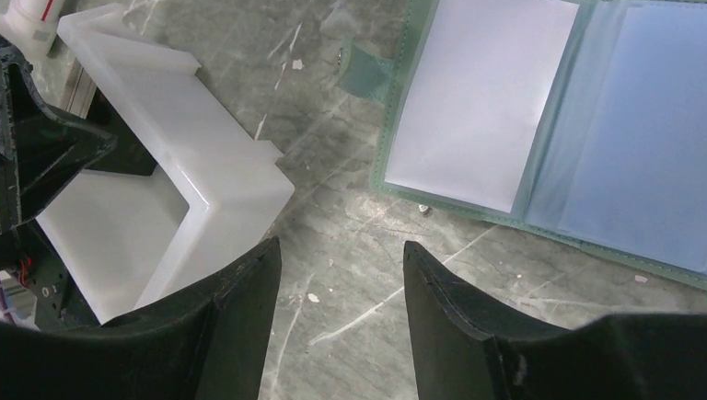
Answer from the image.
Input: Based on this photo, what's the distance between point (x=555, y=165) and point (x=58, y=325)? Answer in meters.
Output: 0.477 m
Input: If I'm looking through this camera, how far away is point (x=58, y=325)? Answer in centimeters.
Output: 40.7 cm
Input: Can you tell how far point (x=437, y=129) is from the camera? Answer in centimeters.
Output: 20.0 cm
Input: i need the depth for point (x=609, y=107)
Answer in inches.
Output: 6.5 in
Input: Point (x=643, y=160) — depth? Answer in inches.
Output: 6.3 in
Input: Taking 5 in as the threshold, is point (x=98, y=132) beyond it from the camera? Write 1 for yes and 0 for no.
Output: 1
